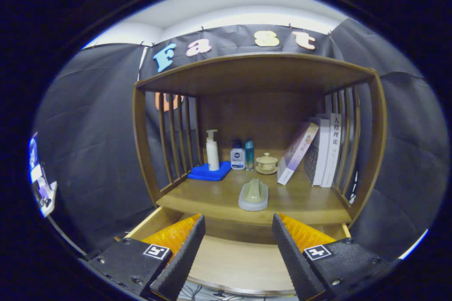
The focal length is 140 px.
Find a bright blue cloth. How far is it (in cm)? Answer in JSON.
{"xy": [209, 173], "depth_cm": 51.0}
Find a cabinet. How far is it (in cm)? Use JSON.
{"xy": [260, 75], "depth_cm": 29.6}
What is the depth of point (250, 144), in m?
0.545
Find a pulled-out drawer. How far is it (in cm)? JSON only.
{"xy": [238, 264], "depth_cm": 25.2}
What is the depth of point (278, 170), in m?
0.523
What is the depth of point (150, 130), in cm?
95.4
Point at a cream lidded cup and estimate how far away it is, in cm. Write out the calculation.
Position in the image: (266, 163)
Edge pixels: (255, 162), (277, 164)
Size in pixels = sqrt((277 - 255)^2 + (164 - 162)^2) = 22 px
True size ≈ 8.2 cm
Depth = focal length * true size / size in pixels = 140 * 8.2 / 22 = 52.2 cm
